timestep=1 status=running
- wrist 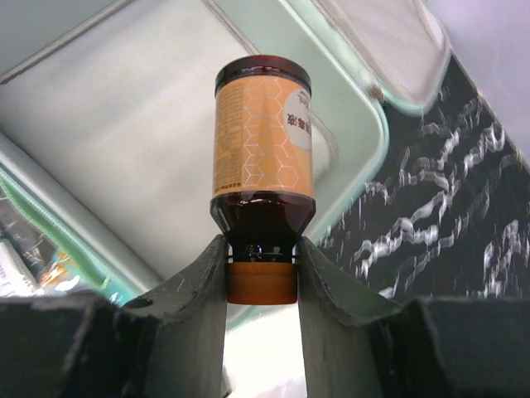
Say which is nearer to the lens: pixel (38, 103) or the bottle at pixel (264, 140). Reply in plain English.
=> I'd say the bottle at pixel (264, 140).
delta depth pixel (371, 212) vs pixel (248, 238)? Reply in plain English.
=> Estimated 22 centimetres.
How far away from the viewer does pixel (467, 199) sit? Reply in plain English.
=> Its depth is about 39 centimetres.
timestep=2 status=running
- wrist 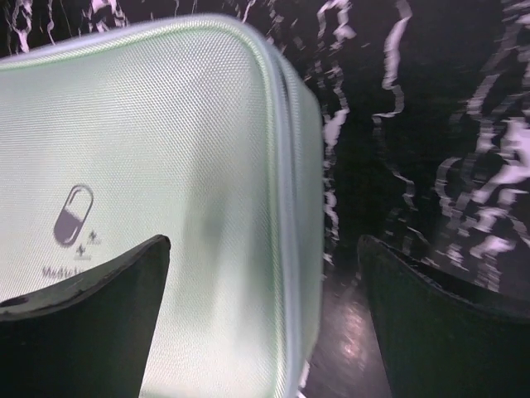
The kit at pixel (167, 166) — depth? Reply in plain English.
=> 17 centimetres, roughly.
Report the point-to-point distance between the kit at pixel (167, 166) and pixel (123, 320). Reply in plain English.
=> About 9 centimetres apart.
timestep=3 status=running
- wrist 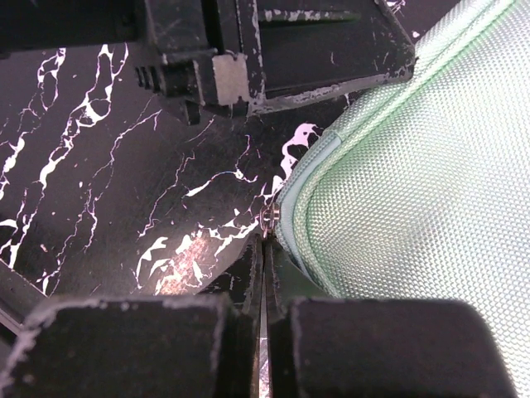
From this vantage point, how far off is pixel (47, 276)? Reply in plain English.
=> 23 centimetres or so.
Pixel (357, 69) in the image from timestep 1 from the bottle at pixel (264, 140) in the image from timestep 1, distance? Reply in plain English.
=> Around 17 centimetres.
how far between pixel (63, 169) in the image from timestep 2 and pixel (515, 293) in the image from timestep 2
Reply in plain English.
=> My estimate is 30 centimetres.
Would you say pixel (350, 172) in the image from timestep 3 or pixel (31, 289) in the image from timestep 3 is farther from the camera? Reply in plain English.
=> Pixel (31, 289) in the image from timestep 3 is the more distant one.
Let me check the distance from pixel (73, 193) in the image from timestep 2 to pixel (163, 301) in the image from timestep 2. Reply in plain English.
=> They're about 8 centimetres apart.
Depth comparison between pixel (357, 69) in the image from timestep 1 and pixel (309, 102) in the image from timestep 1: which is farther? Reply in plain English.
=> That would be pixel (357, 69) in the image from timestep 1.
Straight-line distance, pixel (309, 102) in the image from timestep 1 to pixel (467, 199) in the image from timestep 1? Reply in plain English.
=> Looks like 33 centimetres.
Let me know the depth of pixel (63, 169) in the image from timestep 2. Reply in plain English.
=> Roughly 19 centimetres from the viewpoint.
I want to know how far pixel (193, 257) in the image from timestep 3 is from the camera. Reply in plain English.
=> Pixel (193, 257) in the image from timestep 3 sits about 22 centimetres away.
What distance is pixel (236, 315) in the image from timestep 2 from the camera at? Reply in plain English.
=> The camera is 17 centimetres from pixel (236, 315) in the image from timestep 2.
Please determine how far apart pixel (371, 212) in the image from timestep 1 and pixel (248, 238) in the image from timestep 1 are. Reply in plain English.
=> Roughly 25 centimetres.
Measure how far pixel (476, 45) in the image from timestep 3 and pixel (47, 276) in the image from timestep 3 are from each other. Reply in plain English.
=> Roughly 29 centimetres in a straight line.
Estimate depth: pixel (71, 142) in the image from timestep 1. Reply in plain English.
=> 26 centimetres or so.
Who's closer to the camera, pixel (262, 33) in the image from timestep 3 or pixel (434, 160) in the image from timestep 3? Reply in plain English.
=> It looks like pixel (262, 33) in the image from timestep 3 is nearer.
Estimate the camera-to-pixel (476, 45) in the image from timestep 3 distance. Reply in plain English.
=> That's 14 centimetres.
